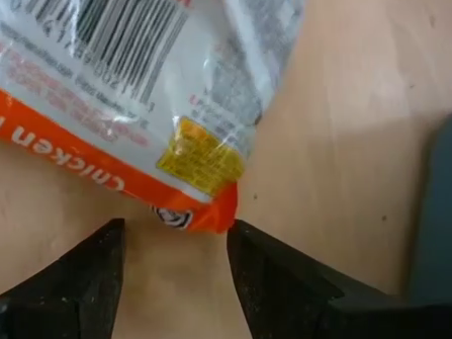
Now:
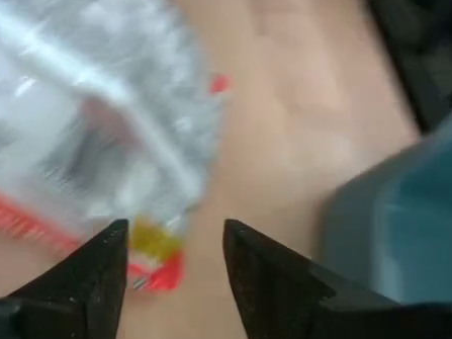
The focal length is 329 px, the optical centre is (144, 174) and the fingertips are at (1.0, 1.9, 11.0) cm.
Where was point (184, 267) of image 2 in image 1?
[240, 196]
